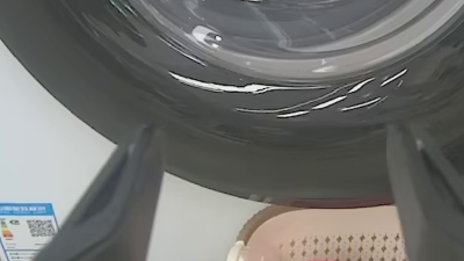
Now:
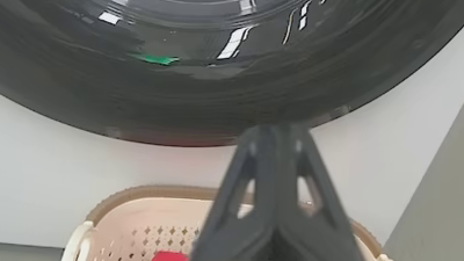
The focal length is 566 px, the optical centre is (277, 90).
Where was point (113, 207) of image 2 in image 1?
[258, 224]
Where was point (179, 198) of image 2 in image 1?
[316, 209]
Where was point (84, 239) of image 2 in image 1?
[238, 258]
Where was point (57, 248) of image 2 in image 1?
out of view
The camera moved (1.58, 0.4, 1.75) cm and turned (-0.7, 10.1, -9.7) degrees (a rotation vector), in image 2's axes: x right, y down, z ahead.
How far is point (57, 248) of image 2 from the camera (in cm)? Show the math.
Match in image 1: out of view, so can't triangulate
Depth by eye ≈ 59.2 cm
